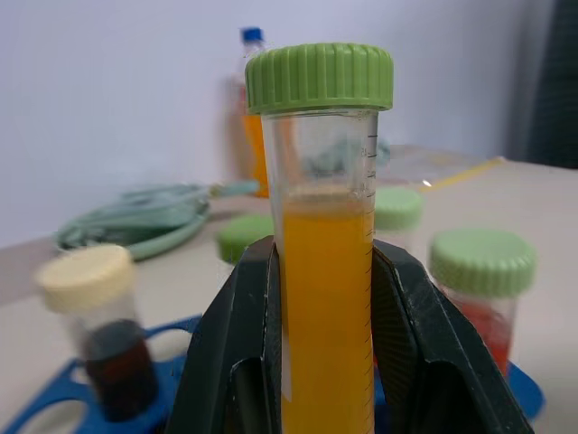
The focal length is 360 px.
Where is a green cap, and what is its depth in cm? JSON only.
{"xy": [308, 76], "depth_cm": 6.7}
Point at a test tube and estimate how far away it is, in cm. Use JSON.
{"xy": [318, 95], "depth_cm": 6.8}
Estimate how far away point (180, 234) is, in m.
0.423
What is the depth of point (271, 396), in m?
0.060
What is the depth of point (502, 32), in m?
0.870
